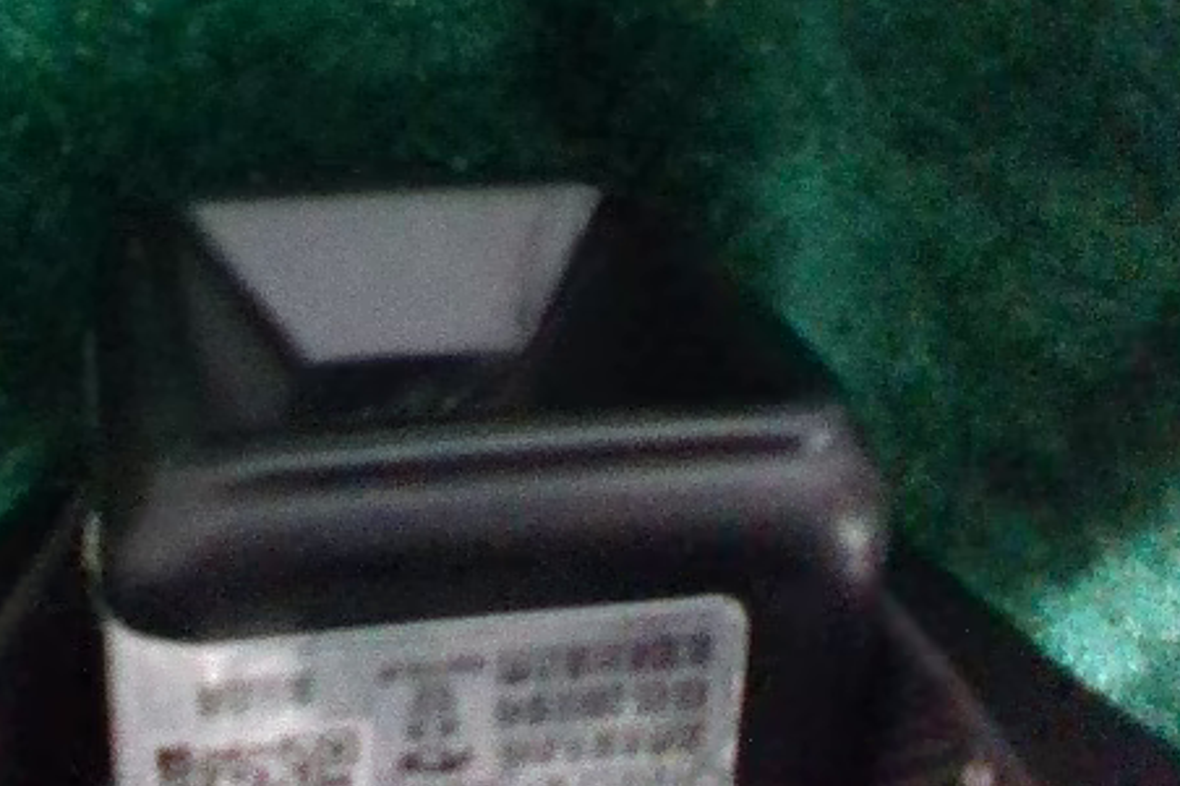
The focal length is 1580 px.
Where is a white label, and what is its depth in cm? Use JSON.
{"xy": [429, 719], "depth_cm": 8.1}
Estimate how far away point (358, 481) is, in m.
0.078
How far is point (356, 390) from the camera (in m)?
0.087
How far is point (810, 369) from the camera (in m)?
0.088
